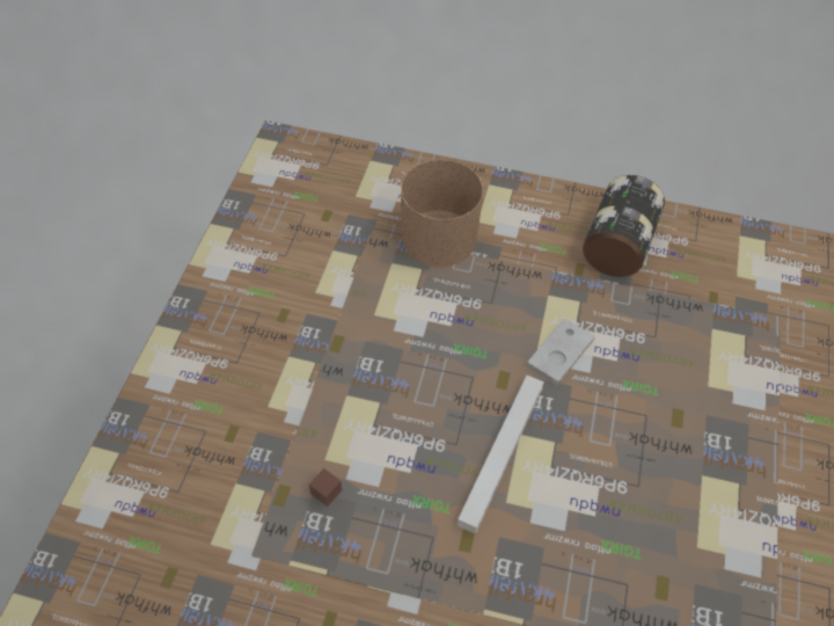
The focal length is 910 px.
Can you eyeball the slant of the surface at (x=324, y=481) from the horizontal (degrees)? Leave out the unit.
0
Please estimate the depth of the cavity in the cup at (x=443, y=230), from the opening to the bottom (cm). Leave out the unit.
8.6
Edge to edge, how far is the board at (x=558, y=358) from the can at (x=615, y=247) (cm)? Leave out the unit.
8.7
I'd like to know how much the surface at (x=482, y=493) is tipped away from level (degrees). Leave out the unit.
0
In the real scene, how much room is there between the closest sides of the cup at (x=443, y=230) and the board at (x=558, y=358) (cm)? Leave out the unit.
14.5
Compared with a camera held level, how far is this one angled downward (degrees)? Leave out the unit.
54
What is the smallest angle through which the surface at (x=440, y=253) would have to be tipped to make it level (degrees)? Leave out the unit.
87
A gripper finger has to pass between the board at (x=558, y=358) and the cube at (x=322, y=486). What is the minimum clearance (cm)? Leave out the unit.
25.3
